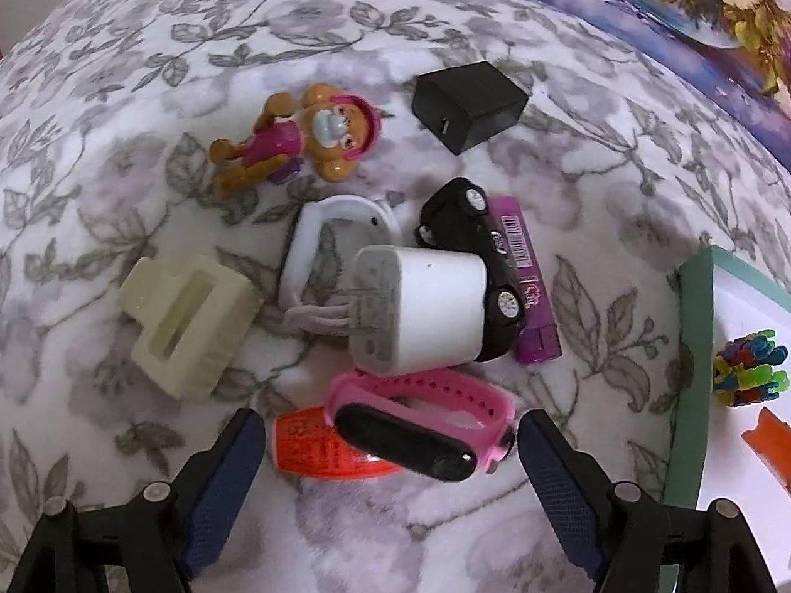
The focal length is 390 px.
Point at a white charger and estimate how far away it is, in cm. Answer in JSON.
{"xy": [422, 311], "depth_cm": 11.9}
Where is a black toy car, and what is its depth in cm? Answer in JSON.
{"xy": [482, 238], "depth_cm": 14.2}
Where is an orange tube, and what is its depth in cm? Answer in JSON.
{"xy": [321, 445], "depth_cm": 12.5}
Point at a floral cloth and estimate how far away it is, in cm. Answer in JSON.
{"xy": [378, 546], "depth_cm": 13.2}
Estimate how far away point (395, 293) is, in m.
0.11
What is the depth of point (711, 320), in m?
0.14
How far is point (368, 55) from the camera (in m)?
0.19
